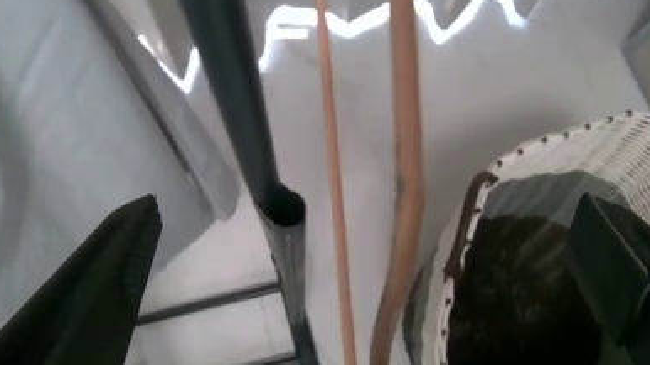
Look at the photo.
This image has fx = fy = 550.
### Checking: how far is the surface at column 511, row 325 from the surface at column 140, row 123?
~840 mm.

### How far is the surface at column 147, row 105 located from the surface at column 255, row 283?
~661 mm.

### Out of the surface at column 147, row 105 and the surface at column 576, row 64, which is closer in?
The surface at column 147, row 105.

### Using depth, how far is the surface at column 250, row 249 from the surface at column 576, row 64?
~829 mm.

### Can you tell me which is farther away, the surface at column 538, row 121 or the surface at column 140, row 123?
The surface at column 538, row 121.

